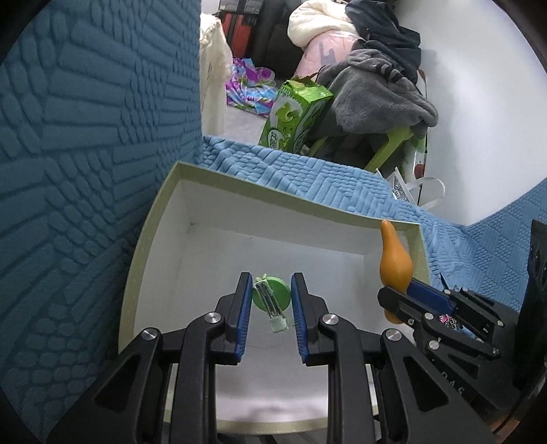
Query: Can you tell me whether the spot at (441,227) or the shallow white cardboard box near (274,194) is closer to the camera?
Result: the shallow white cardboard box near (274,194)
Query: From the spot at (104,156), how far is the shallow white cardboard box near (274,194), in mm?
Result: 120mm
Query: What is the distance between the camera and the spot at (136,168), in mm?
Result: 124mm
Query: Distance of the spot at (318,341) from the lens, in mm?
Result: 70mm
Query: The spot at (441,227) is how far from the spot at (428,339), in mm?
Result: 446mm
Query: Need depth of the spot at (428,339) from the camera. Report lengths in mm.
Result: 82mm
Query: The spot at (104,156) vs the spot at (396,258), which is nearer the lens?
Result: the spot at (104,156)
Query: Estimate the true distance between the spot at (318,341) and the spot at (136,168). Report lengths in mm.
Result: 151mm
